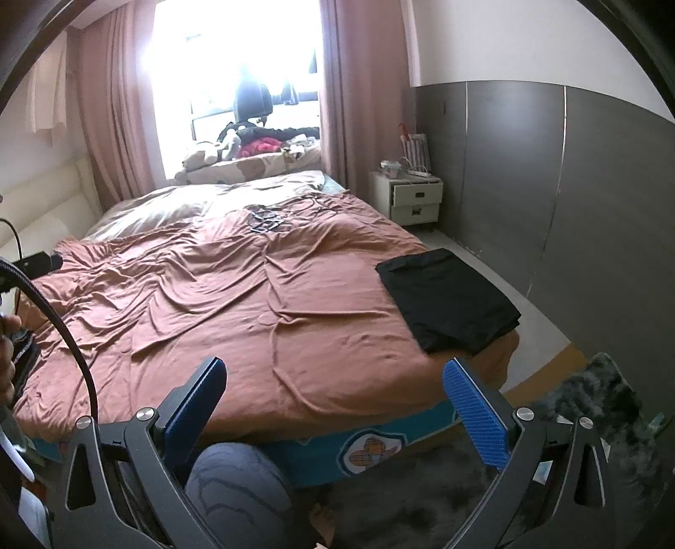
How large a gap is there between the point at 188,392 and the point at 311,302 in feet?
1.511

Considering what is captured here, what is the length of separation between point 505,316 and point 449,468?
475 millimetres

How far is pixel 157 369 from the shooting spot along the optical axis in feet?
1.337

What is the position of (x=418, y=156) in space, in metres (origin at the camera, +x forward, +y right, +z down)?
(1.787, 0.632, -0.951)

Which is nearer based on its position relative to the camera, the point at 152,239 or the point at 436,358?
the point at 436,358

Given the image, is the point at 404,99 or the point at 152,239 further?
the point at 404,99

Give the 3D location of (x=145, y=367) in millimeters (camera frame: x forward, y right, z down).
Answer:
(410, -378, 169)

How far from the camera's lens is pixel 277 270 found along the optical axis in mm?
670

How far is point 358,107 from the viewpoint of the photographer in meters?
1.587

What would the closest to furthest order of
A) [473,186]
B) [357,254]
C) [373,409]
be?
[373,409] < [357,254] < [473,186]

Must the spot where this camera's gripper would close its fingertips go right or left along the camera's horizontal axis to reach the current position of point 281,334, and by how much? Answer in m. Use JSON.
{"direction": "left", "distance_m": 0.102}

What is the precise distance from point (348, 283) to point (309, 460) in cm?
39.5

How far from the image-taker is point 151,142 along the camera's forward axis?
53.58 inches

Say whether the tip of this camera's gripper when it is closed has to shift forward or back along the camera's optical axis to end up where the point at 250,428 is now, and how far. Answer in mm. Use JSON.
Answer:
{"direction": "forward", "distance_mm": 225}

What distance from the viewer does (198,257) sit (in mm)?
723

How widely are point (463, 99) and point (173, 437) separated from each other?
1940 mm

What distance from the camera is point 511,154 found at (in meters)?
1.107

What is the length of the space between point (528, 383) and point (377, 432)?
0.743m

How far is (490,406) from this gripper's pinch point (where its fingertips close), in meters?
0.077

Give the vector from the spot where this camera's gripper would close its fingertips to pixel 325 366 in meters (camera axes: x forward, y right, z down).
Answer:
(0.293, -0.017, 0.102)

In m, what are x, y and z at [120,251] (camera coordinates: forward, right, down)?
(0.859, -0.918, -0.130)

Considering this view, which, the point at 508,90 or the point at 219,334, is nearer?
the point at 219,334

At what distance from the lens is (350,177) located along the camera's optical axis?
1824 mm

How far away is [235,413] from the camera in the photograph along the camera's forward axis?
0.354 metres

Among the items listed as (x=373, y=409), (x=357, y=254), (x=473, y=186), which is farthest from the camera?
(x=473, y=186)

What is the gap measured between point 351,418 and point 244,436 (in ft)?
0.582

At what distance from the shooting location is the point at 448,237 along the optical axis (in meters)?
1.831
